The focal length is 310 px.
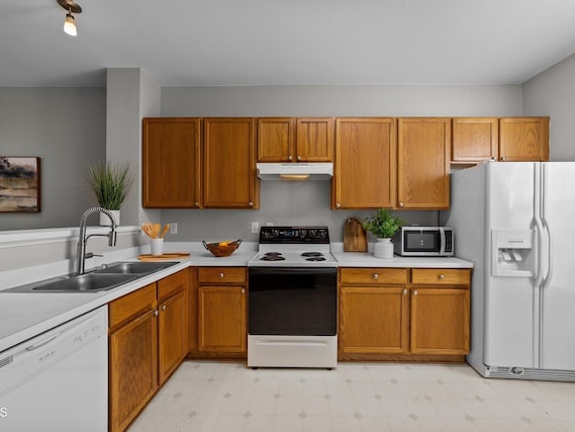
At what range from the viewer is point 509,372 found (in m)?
2.38

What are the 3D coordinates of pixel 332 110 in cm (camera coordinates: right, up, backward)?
(49, 112, -329)

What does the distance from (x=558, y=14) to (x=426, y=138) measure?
3.87ft

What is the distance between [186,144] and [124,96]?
0.75 metres

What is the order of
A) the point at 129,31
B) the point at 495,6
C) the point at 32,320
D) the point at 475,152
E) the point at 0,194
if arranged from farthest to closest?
the point at 0,194, the point at 475,152, the point at 129,31, the point at 495,6, the point at 32,320

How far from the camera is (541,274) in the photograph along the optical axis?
7.56 ft

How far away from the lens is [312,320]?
2.56 metres

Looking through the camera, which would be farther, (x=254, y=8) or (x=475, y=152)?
(x=475, y=152)

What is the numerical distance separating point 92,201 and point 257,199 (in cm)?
187

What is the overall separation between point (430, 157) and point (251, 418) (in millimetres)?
2610

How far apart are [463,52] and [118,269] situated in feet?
10.9

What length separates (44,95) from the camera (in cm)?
348

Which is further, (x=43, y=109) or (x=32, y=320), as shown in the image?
(x=43, y=109)

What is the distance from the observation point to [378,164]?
9.62ft

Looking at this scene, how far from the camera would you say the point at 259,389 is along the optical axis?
2.32m

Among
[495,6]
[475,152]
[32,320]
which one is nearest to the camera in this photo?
[32,320]

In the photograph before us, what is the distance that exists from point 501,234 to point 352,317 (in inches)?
53.3

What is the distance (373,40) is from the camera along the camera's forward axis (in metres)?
2.44

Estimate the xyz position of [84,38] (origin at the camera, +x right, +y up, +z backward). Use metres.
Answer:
(-1.61, 1.41, -2.52)

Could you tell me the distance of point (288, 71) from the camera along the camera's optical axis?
9.82 feet

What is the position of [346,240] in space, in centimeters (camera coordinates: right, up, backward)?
(62, -26, -325)

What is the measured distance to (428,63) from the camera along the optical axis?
279 cm

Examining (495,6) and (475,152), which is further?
(475,152)
